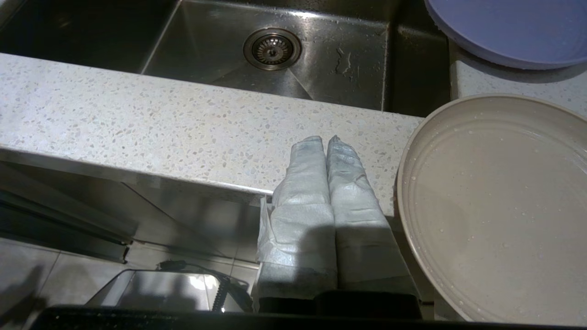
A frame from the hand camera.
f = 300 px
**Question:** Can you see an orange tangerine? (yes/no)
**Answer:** no

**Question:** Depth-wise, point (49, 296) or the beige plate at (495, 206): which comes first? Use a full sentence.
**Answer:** Of point (49, 296) and the beige plate at (495, 206), the one in front from the camera's view is the beige plate at (495, 206).

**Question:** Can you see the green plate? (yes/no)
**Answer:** no

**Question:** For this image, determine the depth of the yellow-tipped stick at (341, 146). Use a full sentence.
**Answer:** There isn't a yellow-tipped stick in this view.

